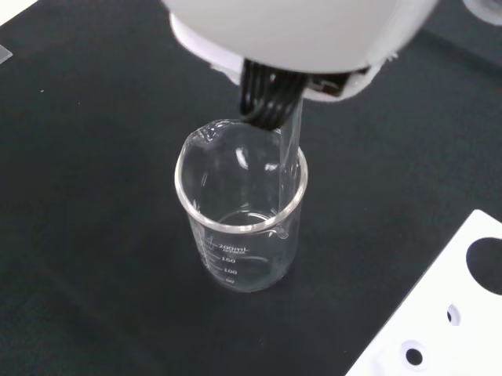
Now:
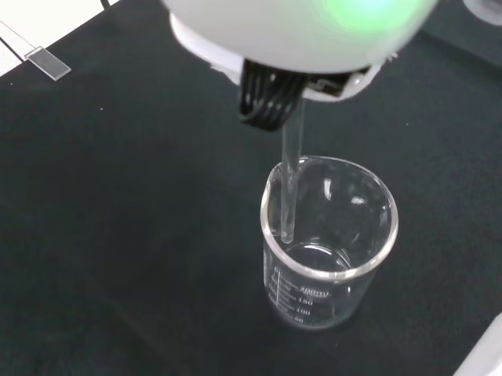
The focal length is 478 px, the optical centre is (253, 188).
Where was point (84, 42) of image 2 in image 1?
[24, 27]
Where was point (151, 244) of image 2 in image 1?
[91, 220]
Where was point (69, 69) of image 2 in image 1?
[10, 54]
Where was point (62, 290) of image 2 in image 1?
[2, 267]
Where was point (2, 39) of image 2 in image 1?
out of view
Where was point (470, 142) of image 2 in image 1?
[401, 108]
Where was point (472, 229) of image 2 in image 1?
[401, 189]
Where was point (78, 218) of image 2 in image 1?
[18, 198]
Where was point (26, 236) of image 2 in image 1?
out of view
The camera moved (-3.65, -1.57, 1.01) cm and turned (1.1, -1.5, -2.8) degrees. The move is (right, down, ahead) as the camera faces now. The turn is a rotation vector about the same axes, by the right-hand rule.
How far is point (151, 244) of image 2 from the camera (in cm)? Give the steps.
In image 1: (91, 220)
Lens distortion: small
With the camera's turn undone = (91, 220) rotated by (-1.1, 1.5, 2.8) degrees = (103, 221)
Parallax in x = 103 − 151 = -48 px
Pixels from centre = 103 − 253 = -150 px
Depth = (focal length × move right − pixels from centre × move ahead) / parallax = (478 × (-3.65) − (-150) × 1.01) / (-48) = (-1744.7 − (-151.5)) / (-48) = -1593.2 / (-48) = 33.2 cm
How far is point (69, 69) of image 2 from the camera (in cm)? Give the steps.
In image 1: (10, 54)
Lens distortion: small
With the camera's turn undone = (10, 54) rotated by (-1.1, 1.5, 2.8) degrees = (33, 54)
Parallax in x = 33 − 69 = -36 px
Pixels from centre = 33 − 253 = -220 px
Depth = (focal length × move right − pixels from centre × move ahead) / parallax = (478 × (-3.65) − (-220) × 1.01) / (-36) = (-1744.7 − (-222.2)) / (-36) = -1522.5 / (-36) = 42.3 cm
